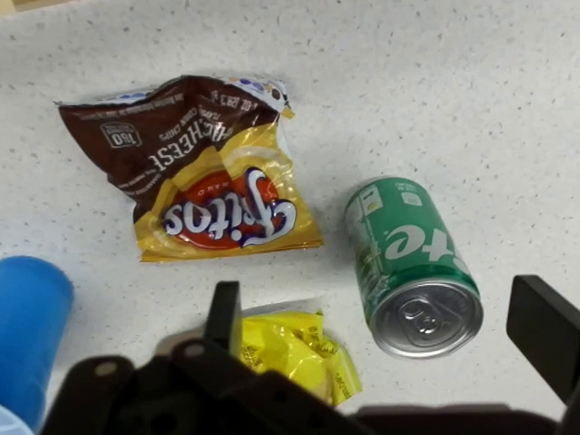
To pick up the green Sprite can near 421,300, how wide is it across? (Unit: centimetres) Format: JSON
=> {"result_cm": 5.2}
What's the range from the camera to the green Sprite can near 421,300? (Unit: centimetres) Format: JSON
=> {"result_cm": 23.5}
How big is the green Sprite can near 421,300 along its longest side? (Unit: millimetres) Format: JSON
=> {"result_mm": 108}
